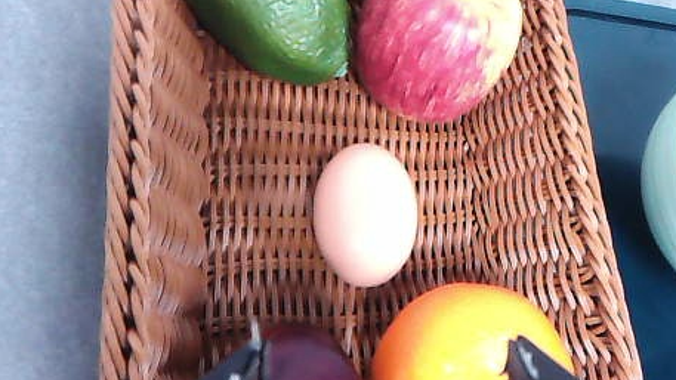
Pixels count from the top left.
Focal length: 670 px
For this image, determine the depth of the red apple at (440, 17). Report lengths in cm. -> Somewhere near 27.1 cm.
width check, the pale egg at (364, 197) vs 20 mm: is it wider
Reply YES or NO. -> YES.
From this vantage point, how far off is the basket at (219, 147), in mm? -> Somewhere near 295 mm.
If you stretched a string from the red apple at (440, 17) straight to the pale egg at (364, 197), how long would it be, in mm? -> They're about 79 mm apart.
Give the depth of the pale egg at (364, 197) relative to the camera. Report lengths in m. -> 0.268 m, roughly.
